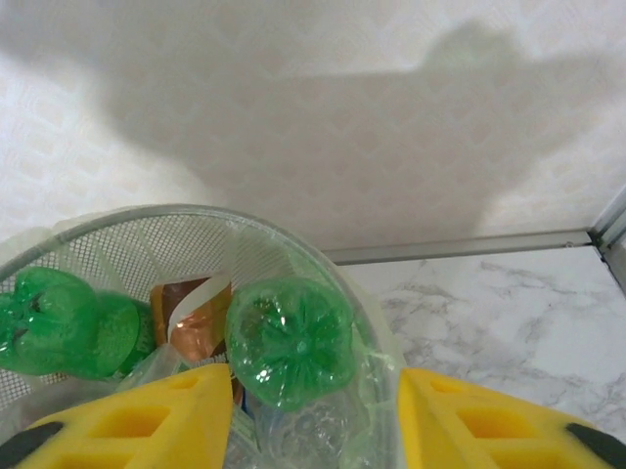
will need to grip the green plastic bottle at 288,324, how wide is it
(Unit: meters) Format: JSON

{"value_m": 0.069}

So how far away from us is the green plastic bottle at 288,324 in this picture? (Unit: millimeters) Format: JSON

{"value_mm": 194}

